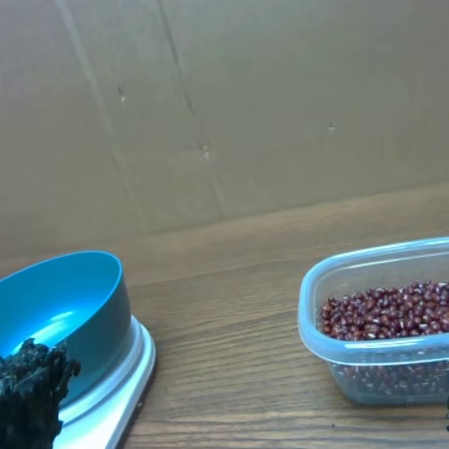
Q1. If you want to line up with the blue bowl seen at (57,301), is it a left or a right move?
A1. Left.

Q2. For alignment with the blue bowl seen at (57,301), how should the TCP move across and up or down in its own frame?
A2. Left 8.4 inches, down 6.7 inches.

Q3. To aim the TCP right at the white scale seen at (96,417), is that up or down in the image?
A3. Down.

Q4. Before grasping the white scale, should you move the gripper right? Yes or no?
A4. No.

